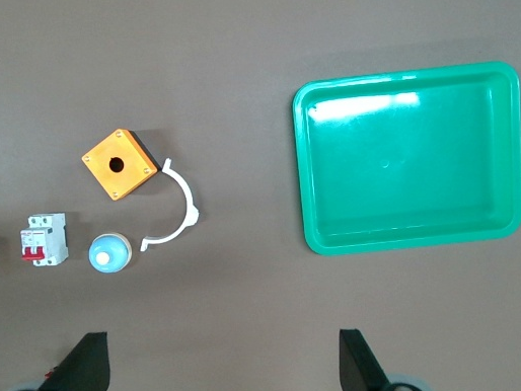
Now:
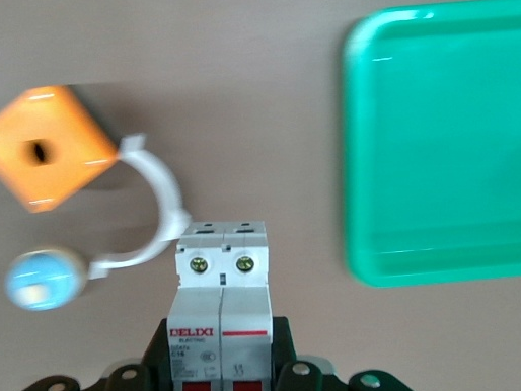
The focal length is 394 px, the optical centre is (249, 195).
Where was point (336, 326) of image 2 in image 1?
[302, 291]
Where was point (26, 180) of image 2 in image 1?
[107, 182]
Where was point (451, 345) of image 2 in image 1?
[389, 307]
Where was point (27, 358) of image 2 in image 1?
[91, 315]
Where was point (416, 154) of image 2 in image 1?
[343, 167]
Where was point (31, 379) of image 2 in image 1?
[92, 332]
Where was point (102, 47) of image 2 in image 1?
[151, 109]
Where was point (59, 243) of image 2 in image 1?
[118, 231]
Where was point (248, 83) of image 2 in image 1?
[235, 127]
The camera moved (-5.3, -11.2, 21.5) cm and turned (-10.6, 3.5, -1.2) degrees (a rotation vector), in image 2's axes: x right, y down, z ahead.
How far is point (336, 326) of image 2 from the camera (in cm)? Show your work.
Same point in image 1: (302, 291)
Lens distortion: small
Corrected for the turn = (302, 291) rotated by (10.6, -3.5, 1.2) degrees = (275, 217)
Shift in y = 217 − 326 = -109 px
Pixels from centre = 217 − 195 = 22 px
Depth = (focal length × move down − pixels from centre × move ahead) / shift = (394 × (-11.2) − 22 × 21.5) / (-109) = (-4412.8 − 473) / (-109) = -4885.8 / (-109) = 44.8 cm
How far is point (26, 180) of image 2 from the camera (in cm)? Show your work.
Same point in image 1: (107, 182)
Lens distortion: small
Corrected for the turn = (107, 182) rotated by (10.6, -3.5, 1.2) degrees = (76, 103)
Shift in y = 103 − 180 = -77 px
Pixels from centre = 103 − 195 = -92 px
Depth = (focal length × move down − pixels from centre × move ahead) / shift = (394 × (-11.2) − (-92) × 21.5) / (-77) = (-4412.8 − (-1978)) / (-77) = -2434.8 / (-77) = 31.6 cm
